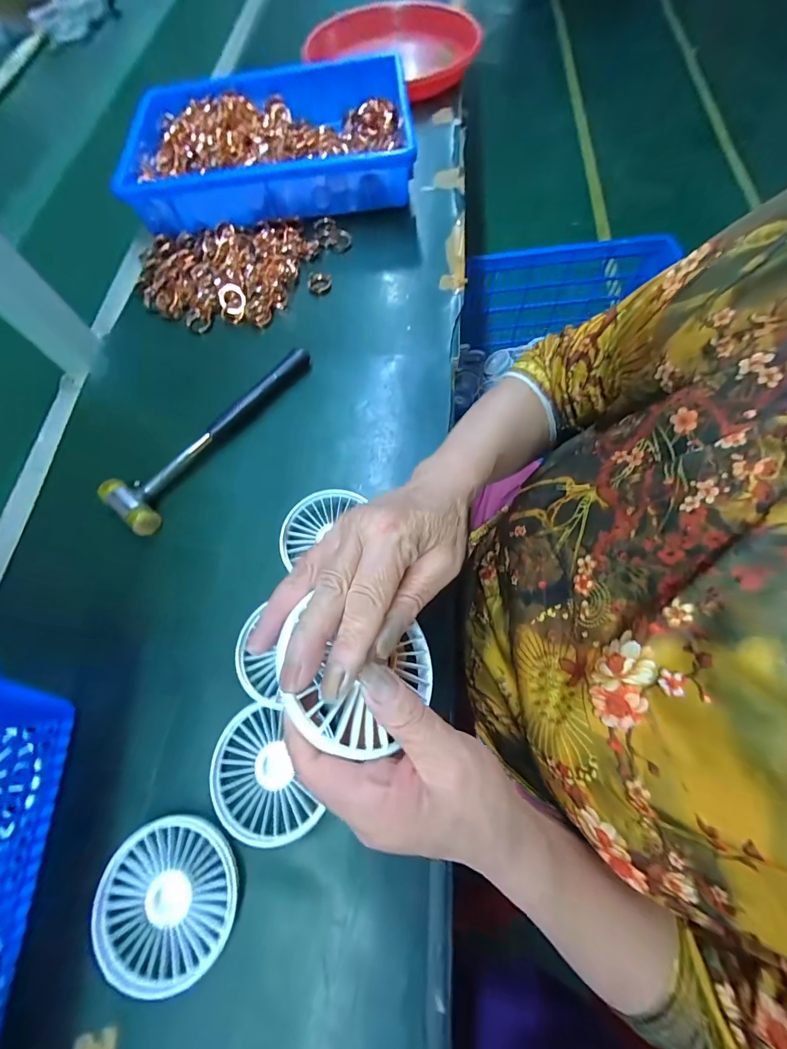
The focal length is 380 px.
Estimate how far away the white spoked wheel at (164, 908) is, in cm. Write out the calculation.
Endpoints: (164, 816), (164, 1000)
Physical span ≈ 12.0 cm
Apparent span = 1000 - 816 = 184 px
Depth = focal length · physical span / apparent span = 380 · 12.0 / 184 = 24.8 cm
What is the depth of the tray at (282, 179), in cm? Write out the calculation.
Endpoints: (110, 181), (417, 145)
Physical span ≈ 41.7 cm
Apparent span = √((417 - 110)² + (181 - 145)²) = 309 px
Depth = focal length · physical span / apparent span = 380 · 41.7 / 309 = 51.3 cm
